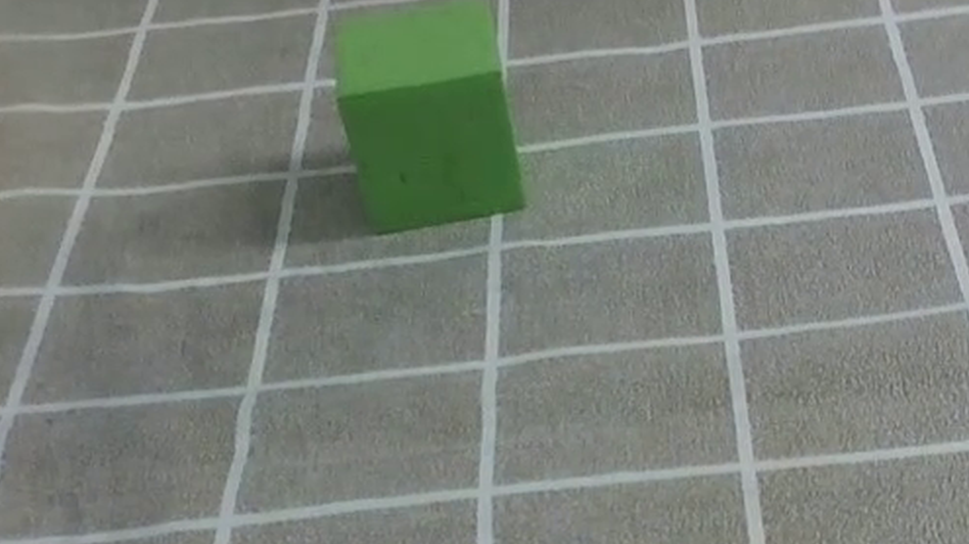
Input: What's the minimum gripper opening that fits around the green cube? Round it. Tell me briefly.
Output: 4 centimetres
Input: how far away is the green cube from the camera in this shot
Round it. Tell me briefly.
Output: The camera is 39 centimetres from the green cube.
